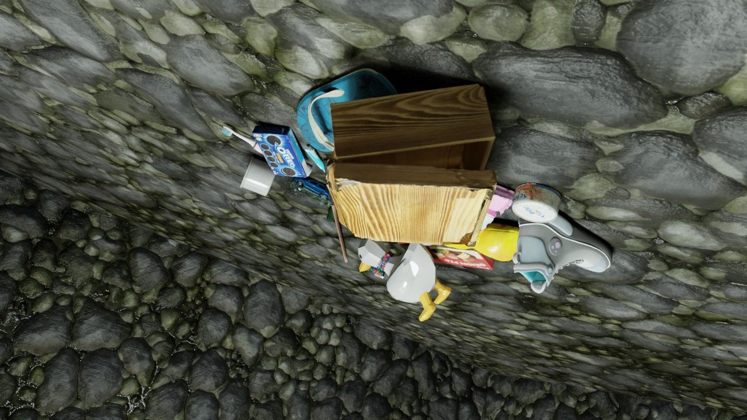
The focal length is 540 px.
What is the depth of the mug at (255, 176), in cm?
134.6
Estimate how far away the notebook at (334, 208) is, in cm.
124.1
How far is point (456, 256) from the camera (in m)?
1.37
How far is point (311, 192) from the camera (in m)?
1.33
